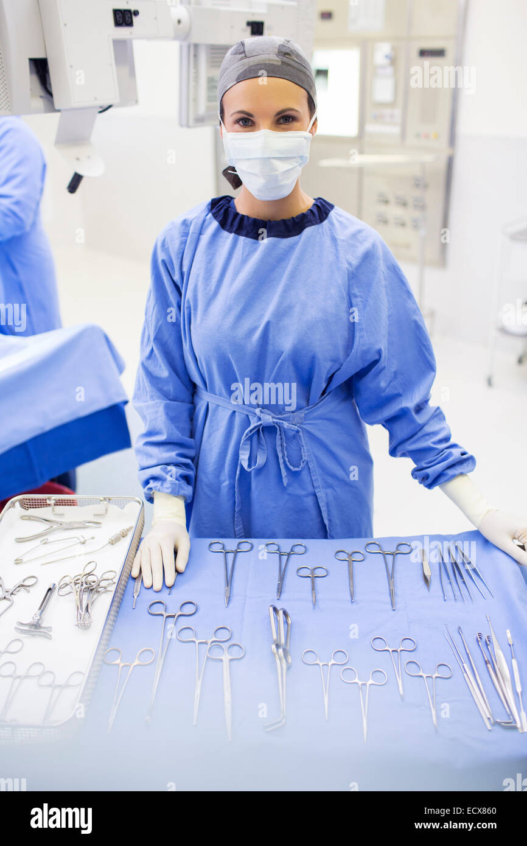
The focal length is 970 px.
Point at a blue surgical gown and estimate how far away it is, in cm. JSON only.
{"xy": [281, 374], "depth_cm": 176.6}
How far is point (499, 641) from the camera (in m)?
1.56
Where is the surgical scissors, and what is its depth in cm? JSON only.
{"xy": [162, 637], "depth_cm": 157.9}
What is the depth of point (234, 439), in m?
1.86
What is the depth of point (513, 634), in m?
1.57
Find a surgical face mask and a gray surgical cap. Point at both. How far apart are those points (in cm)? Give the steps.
Surgical face mask: pixel (268, 159), depth ≈ 169.5 cm
Gray surgical cap: pixel (266, 63), depth ≈ 166.0 cm
Offset across the image ≈ 15.5 cm
Depth offset = 169.5 − 166.0 = 3.5 cm
Straight-line distance = √(offset across the image² + depth offset²) = √(15.5² + 3.5²) = 15.9 cm
